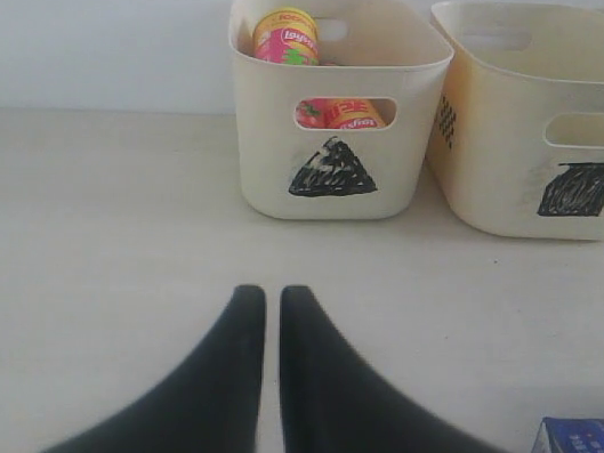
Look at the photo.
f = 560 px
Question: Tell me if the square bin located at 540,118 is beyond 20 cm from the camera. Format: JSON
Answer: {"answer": true}

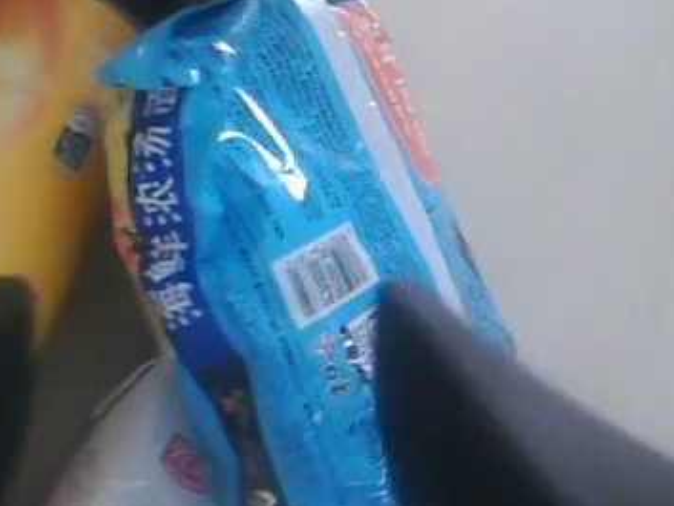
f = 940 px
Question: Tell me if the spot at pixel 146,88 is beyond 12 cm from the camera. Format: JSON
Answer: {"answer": true}

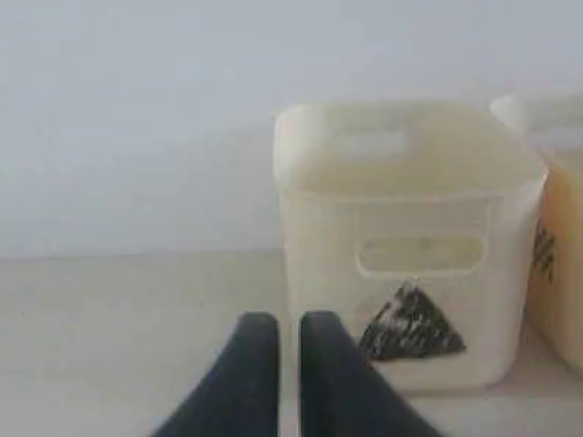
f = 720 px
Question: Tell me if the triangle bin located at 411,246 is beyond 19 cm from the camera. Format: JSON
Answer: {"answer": true}

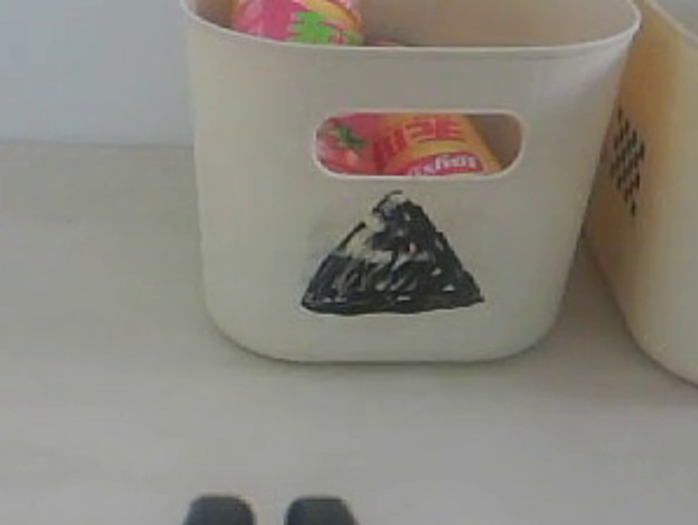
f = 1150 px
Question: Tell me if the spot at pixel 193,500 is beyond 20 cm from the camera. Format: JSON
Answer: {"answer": true}

